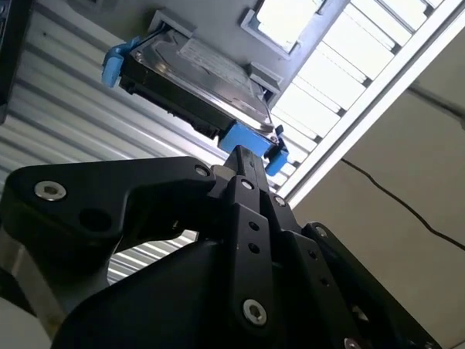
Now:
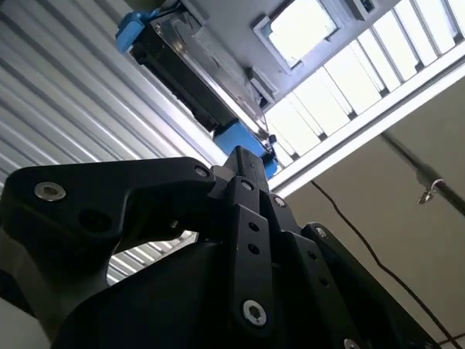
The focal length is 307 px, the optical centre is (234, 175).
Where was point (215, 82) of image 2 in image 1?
[205, 91]
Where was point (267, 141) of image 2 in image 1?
[273, 134]
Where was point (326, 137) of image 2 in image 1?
[345, 111]
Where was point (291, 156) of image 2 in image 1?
[314, 139]
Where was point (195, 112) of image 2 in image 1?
[193, 124]
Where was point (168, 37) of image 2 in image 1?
[150, 61]
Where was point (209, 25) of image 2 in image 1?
[197, 36]
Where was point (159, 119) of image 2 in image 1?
[174, 135]
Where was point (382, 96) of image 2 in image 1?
[395, 54]
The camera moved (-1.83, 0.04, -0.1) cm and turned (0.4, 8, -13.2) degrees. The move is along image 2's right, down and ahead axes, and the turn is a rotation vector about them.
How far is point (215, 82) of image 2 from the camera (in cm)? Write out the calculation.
In image 1: (205, 91)
Lens distortion: small
Without the rotation = (205, 91) rotated by (-0.4, -8, 13.2) degrees = (182, 82)
Disparity in x = 182 - 215 = -33 px
Pixels from centre = 182 - 234 = -52 px
Depth = (focal length × move right - pixels from centre × move ahead) / disparity = (307 × (-1.83) - (-52) × (-0.1)) / (-33) = (-561.81 - 5.2) / (-33) = -567.01 / (-33) = 17.2 cm
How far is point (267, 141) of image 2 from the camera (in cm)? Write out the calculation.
In image 1: (273, 134)
Lens distortion: small
Without the rotation = (273, 134) rotated by (-0.4, -8, 13.2) degrees = (238, 142)
Disparity in x = 238 - 267 = -29 px
Pixels from centre = 238 - 234 = 4 px
Depth = (focal length × move right - pixels from centre × move ahead) / disparity = (307 × (-1.83) - 4 × (-0.1)) / (-29) = (-561.81 - (-0.4)) / (-29) = -561.41 / (-29) = 19.4 cm
